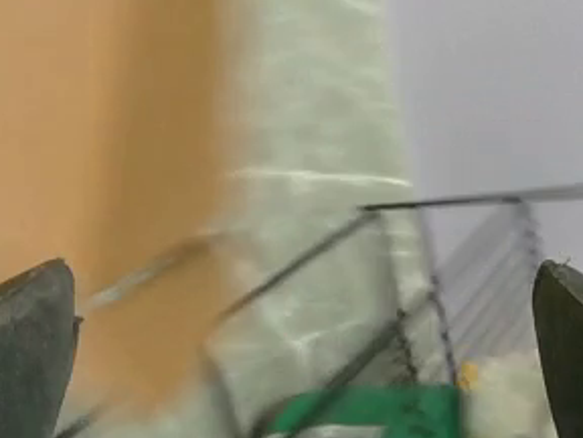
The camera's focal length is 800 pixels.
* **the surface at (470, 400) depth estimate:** 17.7 inches
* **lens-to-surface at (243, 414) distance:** 20.4 inches
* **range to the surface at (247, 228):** 21.2 inches
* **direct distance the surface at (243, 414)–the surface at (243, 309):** 2.6 inches
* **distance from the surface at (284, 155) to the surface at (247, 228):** 2.7 inches
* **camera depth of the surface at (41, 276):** 5.5 inches
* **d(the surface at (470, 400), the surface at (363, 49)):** 13.2 inches
